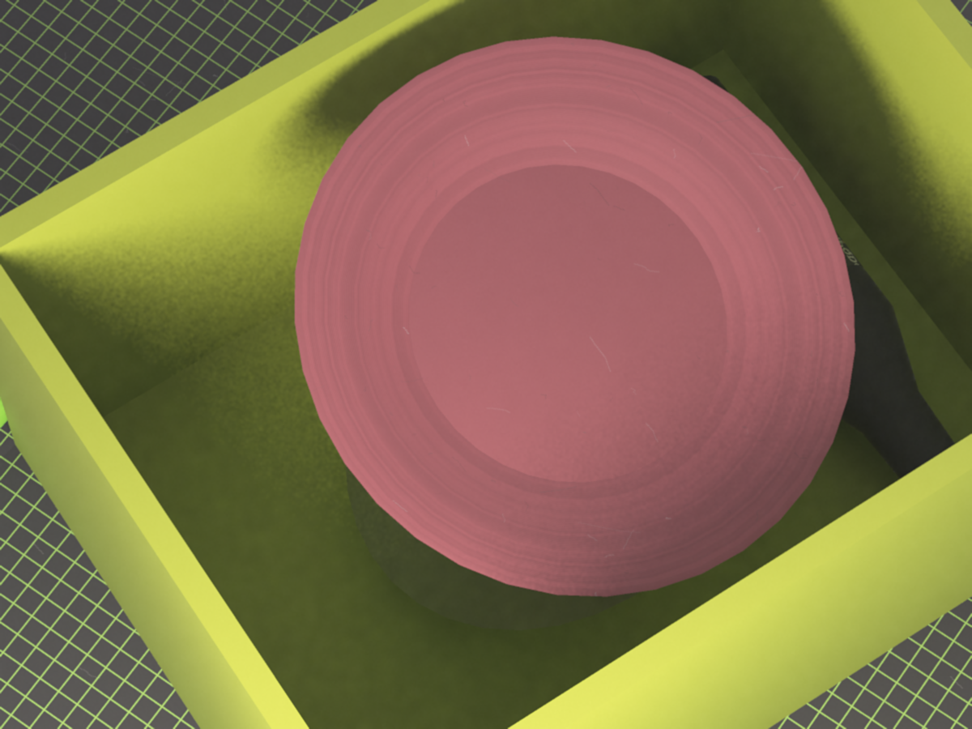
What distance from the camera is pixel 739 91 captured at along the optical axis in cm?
163.0

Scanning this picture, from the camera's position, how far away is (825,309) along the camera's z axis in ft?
4.615

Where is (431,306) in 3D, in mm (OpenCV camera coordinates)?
(-22, -24, 1386)

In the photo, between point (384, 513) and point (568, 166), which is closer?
point (568, 166)

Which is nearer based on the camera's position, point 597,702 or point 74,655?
point 597,702

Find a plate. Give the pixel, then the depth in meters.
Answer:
(574,317), 1.398 meters

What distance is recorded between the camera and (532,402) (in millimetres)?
1385

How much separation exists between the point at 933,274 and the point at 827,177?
0.274 ft

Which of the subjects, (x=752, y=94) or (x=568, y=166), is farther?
(x=752, y=94)

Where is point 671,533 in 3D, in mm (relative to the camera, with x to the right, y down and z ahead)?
(75, 68, 1373)

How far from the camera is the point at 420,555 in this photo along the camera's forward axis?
1.495m

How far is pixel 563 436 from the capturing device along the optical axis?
54.51 inches

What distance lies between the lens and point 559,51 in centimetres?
140.6

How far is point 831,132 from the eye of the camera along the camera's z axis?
1.570m

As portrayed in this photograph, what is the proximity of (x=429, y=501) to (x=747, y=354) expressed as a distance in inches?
6.01

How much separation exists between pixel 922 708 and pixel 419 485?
0.293 metres

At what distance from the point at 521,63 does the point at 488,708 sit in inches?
11.71

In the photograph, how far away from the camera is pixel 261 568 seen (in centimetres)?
153.4
